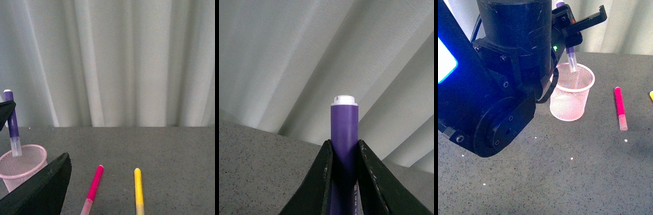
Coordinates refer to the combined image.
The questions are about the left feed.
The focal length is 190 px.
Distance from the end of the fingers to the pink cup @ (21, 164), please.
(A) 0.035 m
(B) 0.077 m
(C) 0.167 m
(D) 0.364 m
(D)
